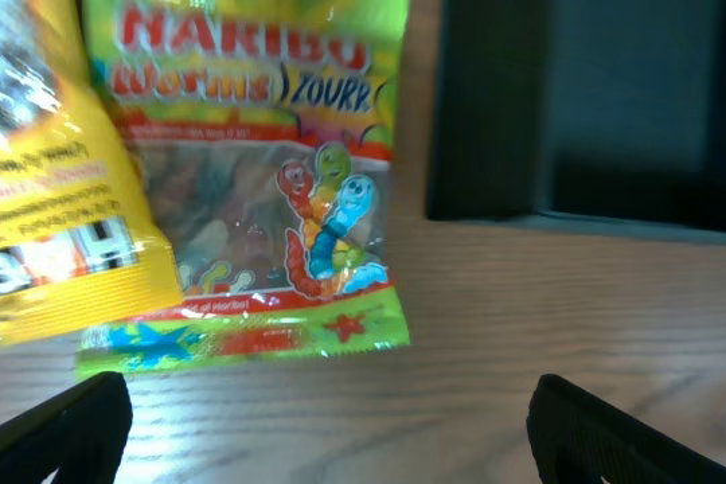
To keep clear of the yellow packet at pixel (34,256), should the operator jog the gripper to the left or right, as seen in the camera image?
=> right
If this image is rotated 90 degrees clockwise, would the yellow packet at pixel (34,256) end up above or below the gripper?
=> above
